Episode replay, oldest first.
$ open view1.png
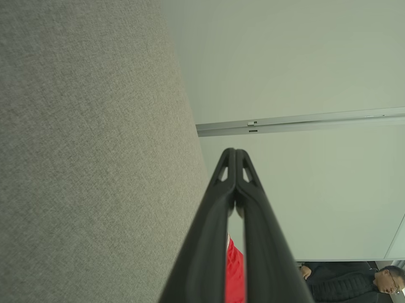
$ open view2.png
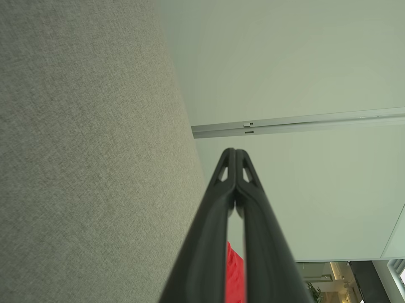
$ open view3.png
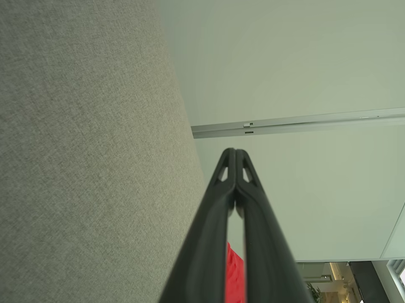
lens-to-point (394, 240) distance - 1.025 m
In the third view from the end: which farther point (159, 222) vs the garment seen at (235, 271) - the garment seen at (235, 271)
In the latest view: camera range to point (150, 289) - 0.258 m
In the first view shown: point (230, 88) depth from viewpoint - 0.719 m
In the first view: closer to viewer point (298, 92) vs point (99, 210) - point (99, 210)
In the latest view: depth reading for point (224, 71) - 0.692 m
